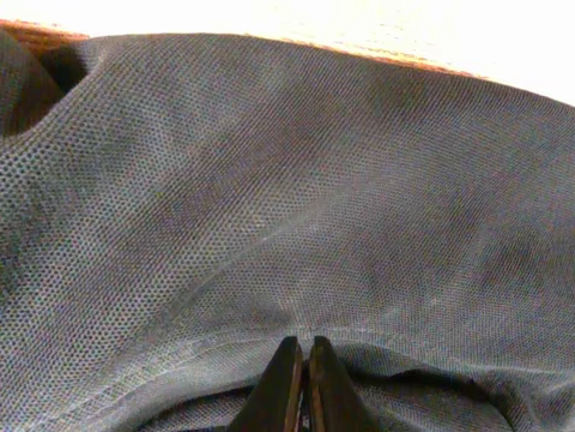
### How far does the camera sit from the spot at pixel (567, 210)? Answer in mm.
130 mm

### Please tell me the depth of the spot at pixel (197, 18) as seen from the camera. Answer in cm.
9.6 cm

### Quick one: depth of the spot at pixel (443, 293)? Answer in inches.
4.6 in

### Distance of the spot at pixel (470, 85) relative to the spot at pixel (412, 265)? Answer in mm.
56 mm

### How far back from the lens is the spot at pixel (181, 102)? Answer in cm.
8.8 cm

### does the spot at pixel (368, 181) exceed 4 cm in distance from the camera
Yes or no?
yes

